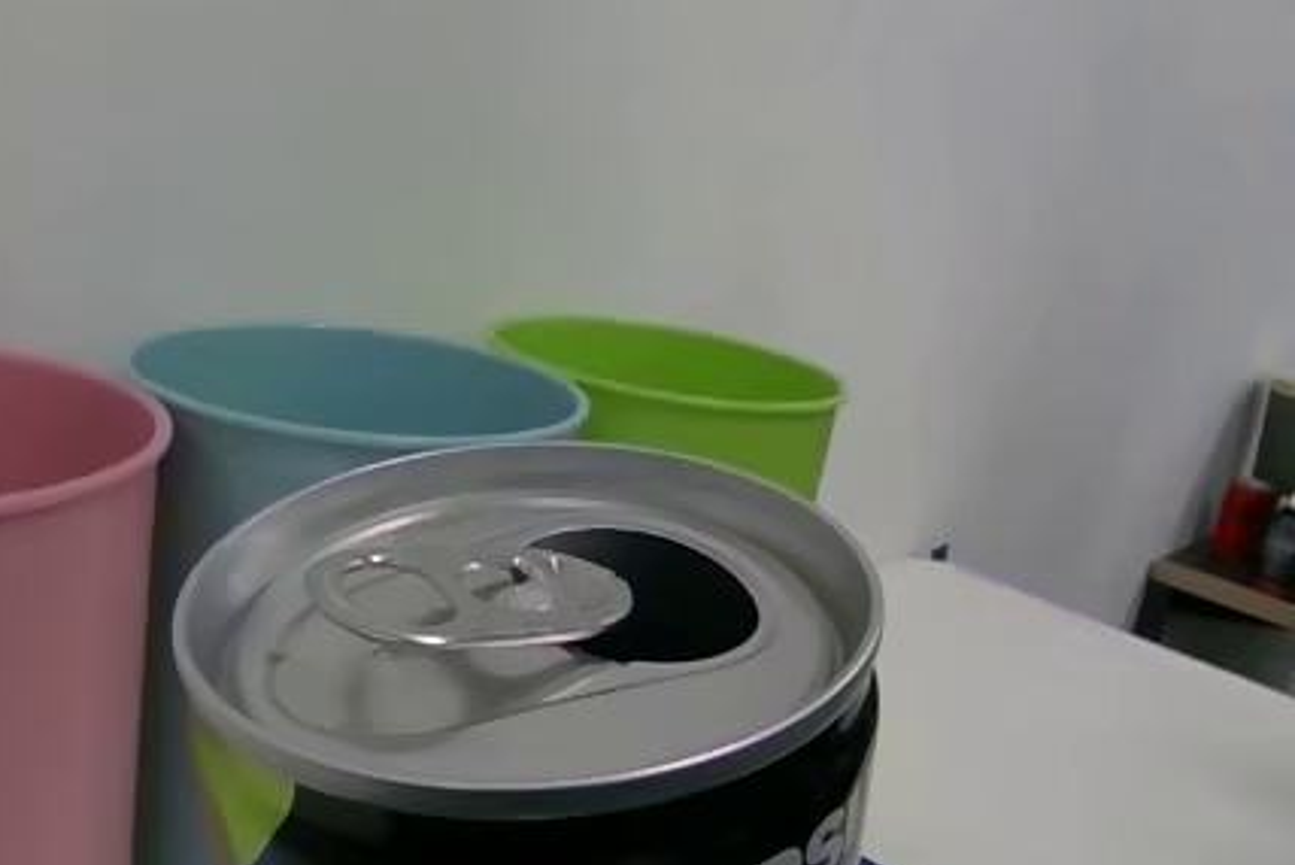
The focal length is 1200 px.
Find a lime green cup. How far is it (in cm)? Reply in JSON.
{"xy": [741, 405], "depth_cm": 47.4}
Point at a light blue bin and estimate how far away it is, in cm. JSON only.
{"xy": [241, 420], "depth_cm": 35.5}
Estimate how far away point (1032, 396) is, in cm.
109.0
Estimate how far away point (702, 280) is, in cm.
69.4
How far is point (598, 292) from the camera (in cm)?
63.7
